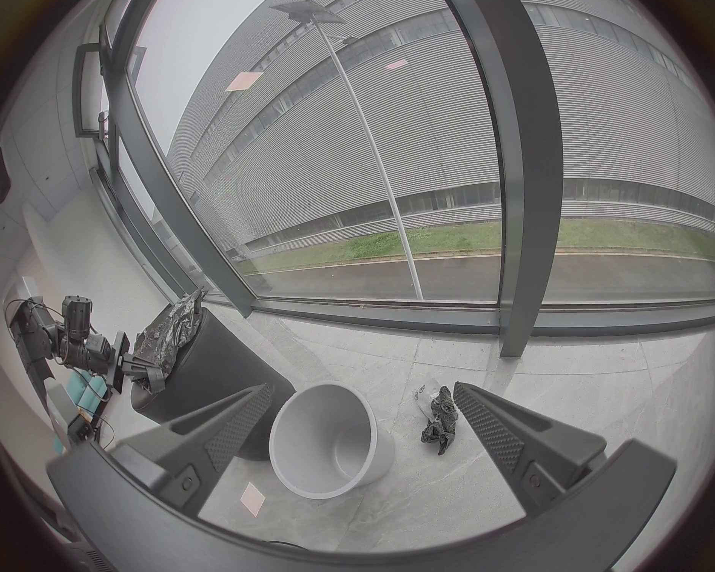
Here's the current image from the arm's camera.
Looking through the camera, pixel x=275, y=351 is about 0.870 metres away.
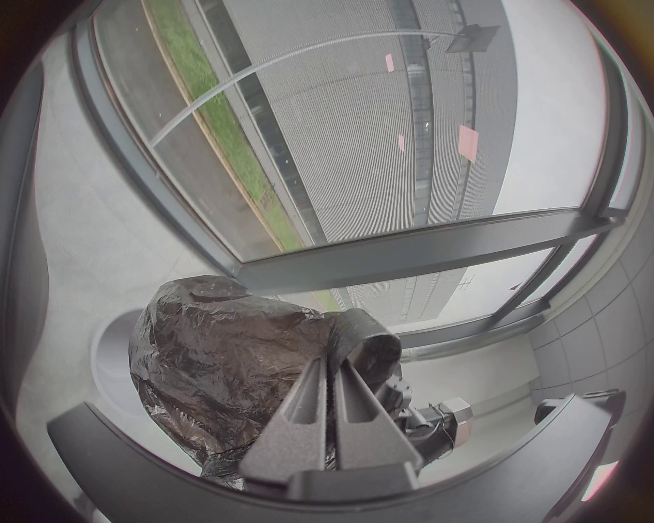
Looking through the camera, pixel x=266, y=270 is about 0.707 metres away.
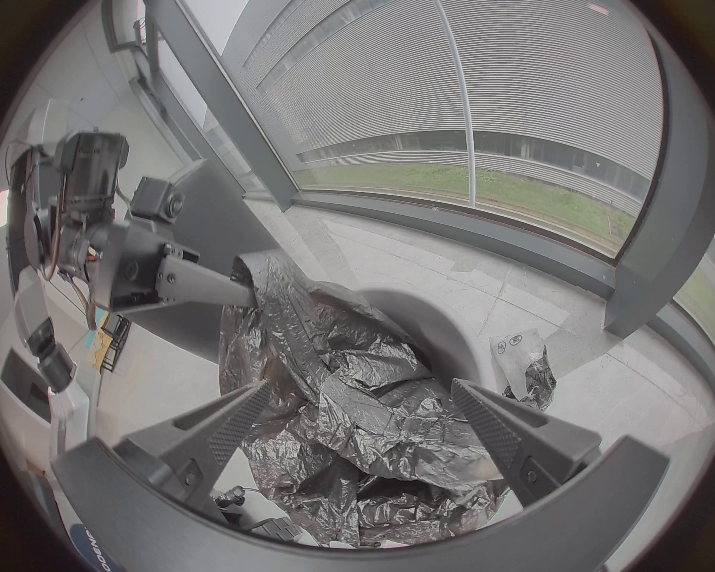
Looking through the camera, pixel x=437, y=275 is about 0.457 metres away.
